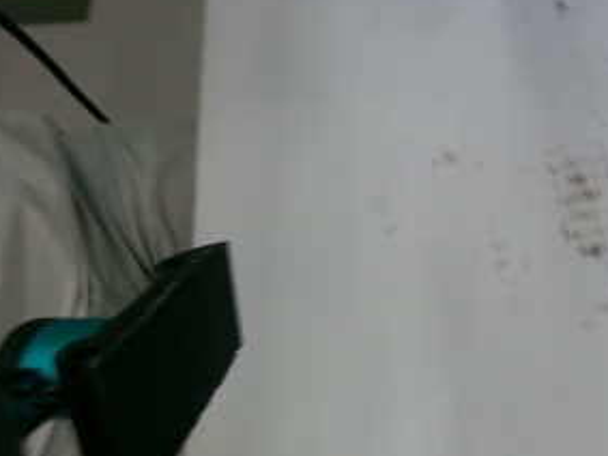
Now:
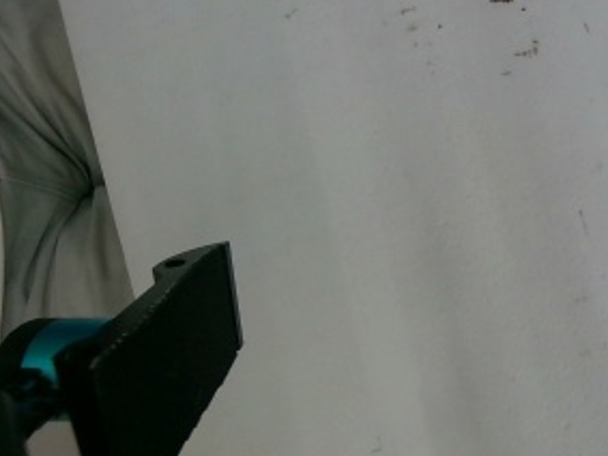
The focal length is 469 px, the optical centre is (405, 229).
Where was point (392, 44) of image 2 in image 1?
[480, 275]
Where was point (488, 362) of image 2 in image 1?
out of view
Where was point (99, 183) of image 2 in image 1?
hidden
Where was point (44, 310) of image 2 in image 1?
hidden
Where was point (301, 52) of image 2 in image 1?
[396, 267]
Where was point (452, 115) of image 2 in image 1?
[528, 356]
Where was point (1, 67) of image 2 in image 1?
[124, 198]
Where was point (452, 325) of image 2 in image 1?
out of view
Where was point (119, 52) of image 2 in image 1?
[234, 235]
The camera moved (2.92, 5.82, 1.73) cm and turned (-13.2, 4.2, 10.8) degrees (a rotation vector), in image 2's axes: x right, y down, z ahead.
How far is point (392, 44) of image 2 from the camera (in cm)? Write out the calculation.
Same point in image 1: (480, 275)
Lens distortion: small
Corrected for the turn = (480, 275) rotated by (13.2, -4.2, -10.8) degrees = (443, 155)
Disparity in y = 155 - 44 = 111 px
Pixels from centre = 155 - 229 = -74 px
Depth = (focal length * move down - pixels from centre * move ahead) / disparity = (469 * 5.82 - (-74) * 1.73) / 111 = (2729.58 - (-128.02)) / 111 = 2857.6 / 111 = 25.7 cm
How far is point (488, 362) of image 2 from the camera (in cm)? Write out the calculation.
Same point in image 1: out of view, so can't triangulate
Depth ~ 23.9 cm
